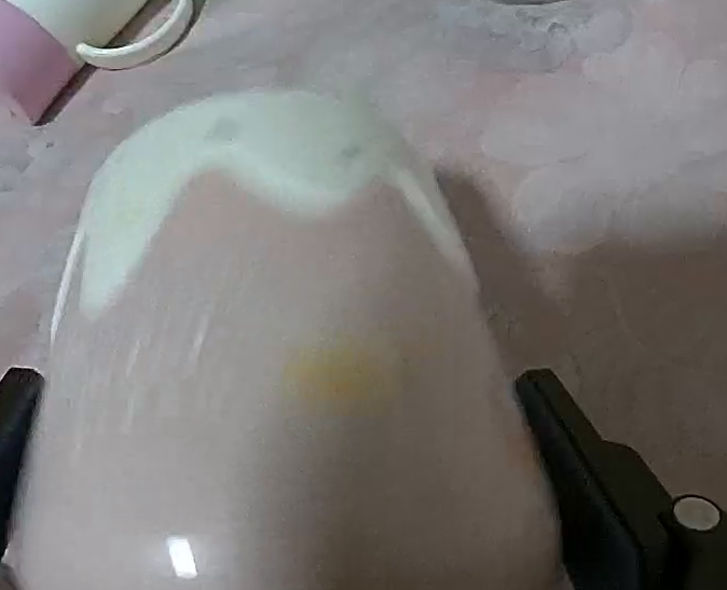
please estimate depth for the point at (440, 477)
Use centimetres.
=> 7.3
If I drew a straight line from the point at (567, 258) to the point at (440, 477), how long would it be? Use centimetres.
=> 10.6
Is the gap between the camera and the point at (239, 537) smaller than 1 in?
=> No
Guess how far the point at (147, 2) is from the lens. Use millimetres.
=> 305
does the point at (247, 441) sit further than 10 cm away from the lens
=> No
